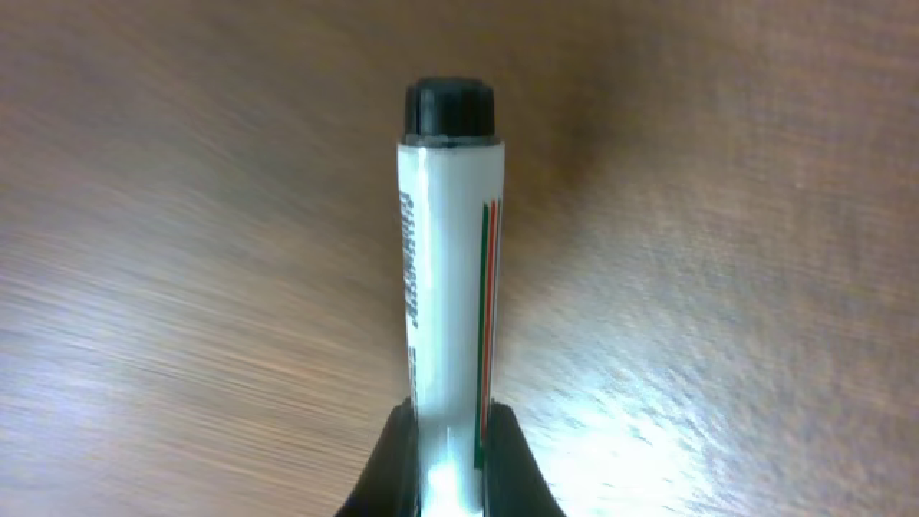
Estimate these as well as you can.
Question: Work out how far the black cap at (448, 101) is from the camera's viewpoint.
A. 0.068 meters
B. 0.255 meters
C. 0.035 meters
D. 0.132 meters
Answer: A

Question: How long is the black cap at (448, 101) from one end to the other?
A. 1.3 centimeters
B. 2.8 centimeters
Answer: A

